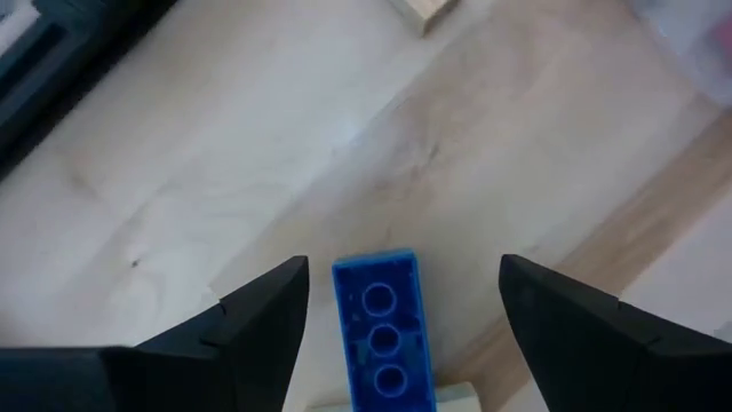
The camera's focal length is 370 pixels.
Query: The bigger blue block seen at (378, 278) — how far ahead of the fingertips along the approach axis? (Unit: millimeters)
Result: roughly 29mm
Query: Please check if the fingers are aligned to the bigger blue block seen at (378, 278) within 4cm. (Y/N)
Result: Y
